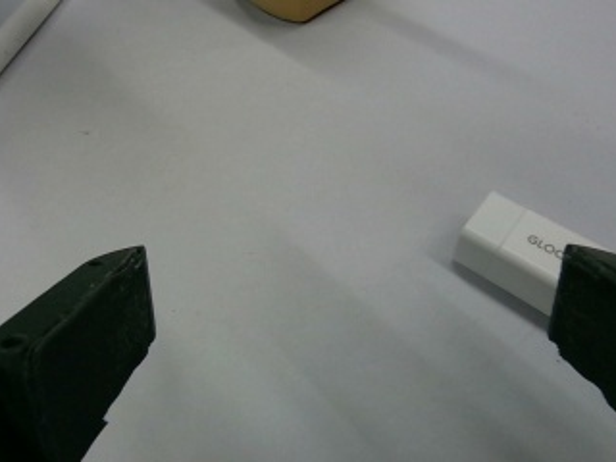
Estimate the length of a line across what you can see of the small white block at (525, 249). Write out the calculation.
Physical span ≈ 2.5 cm
Opposite edges: (502, 290), (544, 216)
Apparent span = √((544 - 502)² + (290 - 216)²) = 85 px
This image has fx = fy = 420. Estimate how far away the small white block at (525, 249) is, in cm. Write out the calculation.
Depth = focal length · physical span / apparent span = 420 · 2.5 / 85 = 12.4 cm
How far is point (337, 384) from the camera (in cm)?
12.5
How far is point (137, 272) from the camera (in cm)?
8.3
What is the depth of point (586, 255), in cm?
7.7
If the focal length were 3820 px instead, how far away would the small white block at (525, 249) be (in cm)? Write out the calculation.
Depth = focal length · physical span / apparent span = 3820 · 2.5 / 85 = 112.4 cm
